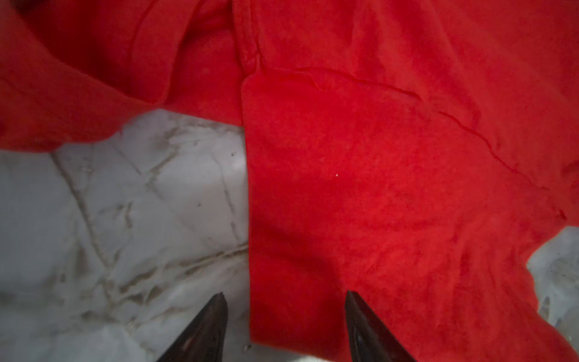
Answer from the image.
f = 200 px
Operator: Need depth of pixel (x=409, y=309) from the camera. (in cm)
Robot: 11.3cm
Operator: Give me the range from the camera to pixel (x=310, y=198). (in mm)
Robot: 106mm
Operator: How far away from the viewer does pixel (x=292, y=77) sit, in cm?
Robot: 10.7cm
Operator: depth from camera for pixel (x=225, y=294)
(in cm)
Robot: 9.6cm
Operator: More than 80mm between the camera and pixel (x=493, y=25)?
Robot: Yes
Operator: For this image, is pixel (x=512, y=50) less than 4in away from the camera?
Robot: No
